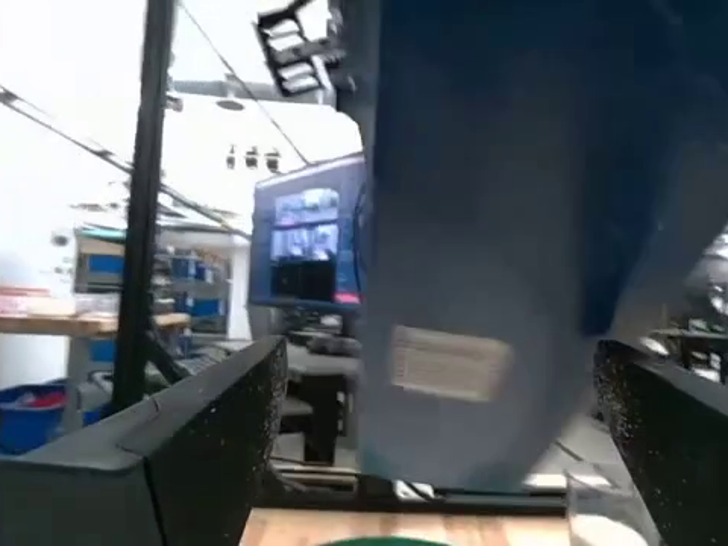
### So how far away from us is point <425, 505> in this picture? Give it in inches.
29.4

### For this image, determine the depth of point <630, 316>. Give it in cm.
10.0

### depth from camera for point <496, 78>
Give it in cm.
7.7

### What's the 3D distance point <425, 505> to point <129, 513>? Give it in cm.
77.0

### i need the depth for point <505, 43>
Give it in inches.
2.9

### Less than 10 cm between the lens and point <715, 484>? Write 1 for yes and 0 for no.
1

